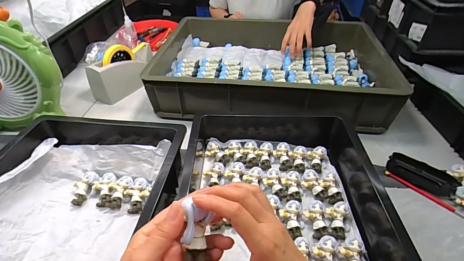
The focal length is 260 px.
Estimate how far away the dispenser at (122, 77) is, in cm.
75.0
